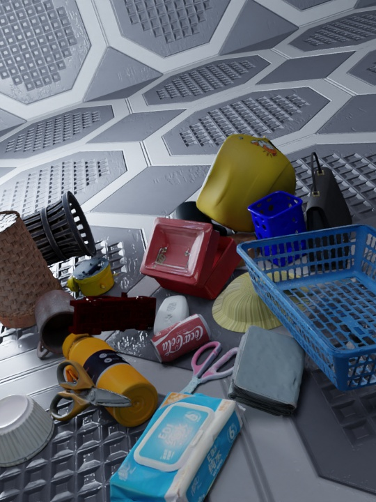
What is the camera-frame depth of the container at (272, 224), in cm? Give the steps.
Edge pixels: (277, 191), (277, 266)
Physical size across the line of sight ≈ 14.7 cm
Apparent size = 266 − 191 = 75 px
Focal length ≈ 640 px
Depth = focal length × physical size / apparent size = 640 × 14.7 / 75 = 125.4 cm
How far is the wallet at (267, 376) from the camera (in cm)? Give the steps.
Edge pixels: (277, 331), (260, 409)
Physical size across the line of sight ≈ 11.8 cm
Apparent size = √((277 − 260)² + (409 − 331)²) = 80 px
Depth = focal length × physical size / apparent size = 640 × 11.8 / 80 = 94.4 cm
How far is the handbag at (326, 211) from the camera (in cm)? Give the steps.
Edge pixels: (315, 152), (315, 271)
Physical size across the line of sight ≈ 22.5 cm
Apparent size = 271 − 152 = 119 px
Depth = focal length × physical size / apparent size = 640 × 22.5 / 119 = 121.0 cm
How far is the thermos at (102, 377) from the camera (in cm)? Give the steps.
Edge pixels: (62, 347), (157, 406)
Physical size across the line of sight ≈ 18.5 cm
Apparent size = √((157 − 62)² + (406 − 347)²) = 112 px
Depth = focal length × physical size / apparent size = 640 × 18.5 / 112 = 105.7 cm
